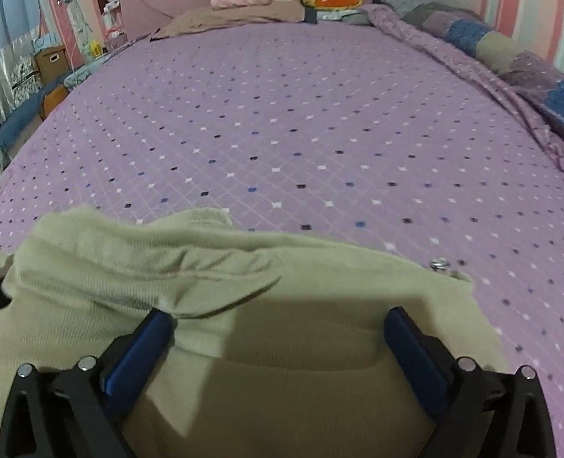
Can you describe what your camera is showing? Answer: A pale green-beige piece of fabric lies in front of my gripper on a purple bedsheet patterned with small squares, with other cloths and items around the far edges.
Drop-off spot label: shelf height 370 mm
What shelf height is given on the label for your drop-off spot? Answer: The label gives a shelf height of 370 mm.
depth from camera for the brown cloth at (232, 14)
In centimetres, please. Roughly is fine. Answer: 87
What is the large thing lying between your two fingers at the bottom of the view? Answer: A pale green-beige piece of fabric
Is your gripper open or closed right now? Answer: Open
